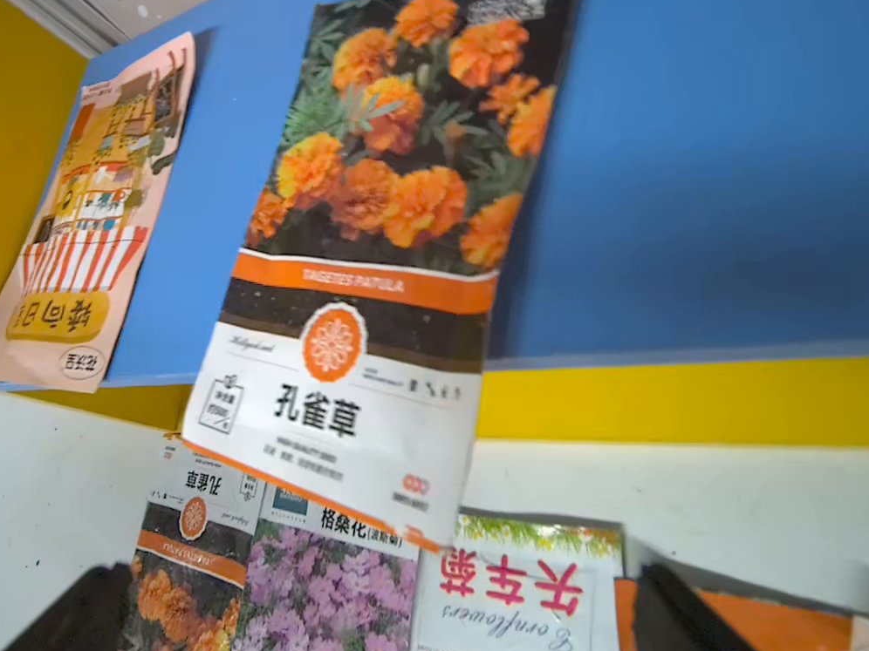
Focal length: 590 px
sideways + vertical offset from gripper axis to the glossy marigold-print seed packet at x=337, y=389 0.012m to the left, 0.027m down
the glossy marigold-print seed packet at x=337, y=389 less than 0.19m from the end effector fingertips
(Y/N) Y
